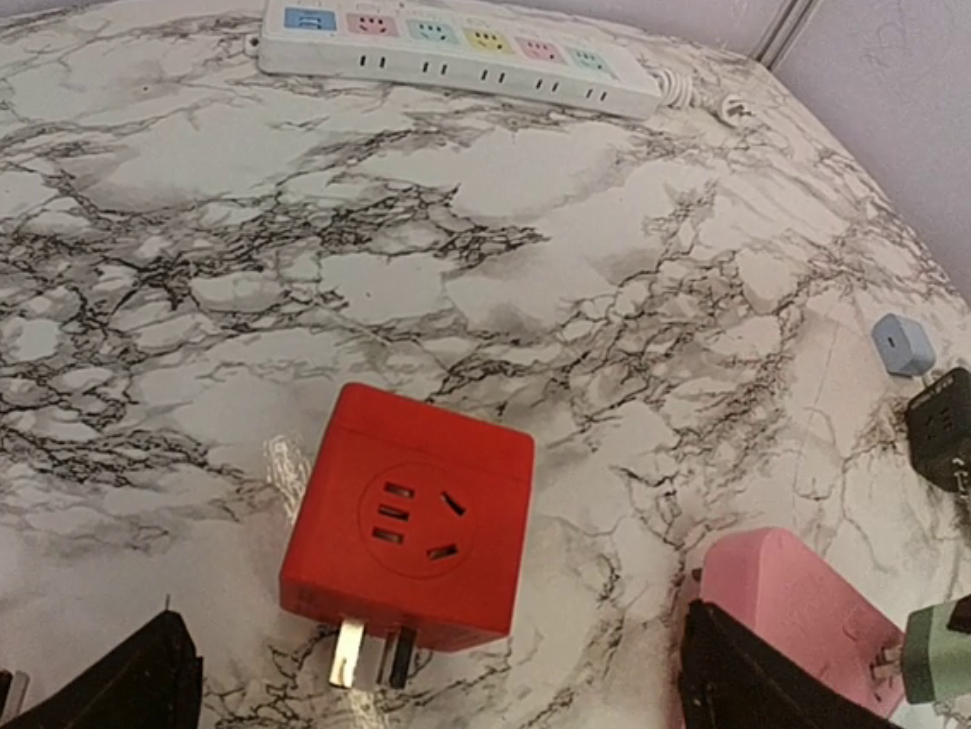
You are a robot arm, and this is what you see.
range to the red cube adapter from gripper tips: 2 inches
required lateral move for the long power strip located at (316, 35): Left
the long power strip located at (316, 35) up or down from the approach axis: Up
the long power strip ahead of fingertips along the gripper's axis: 12 inches
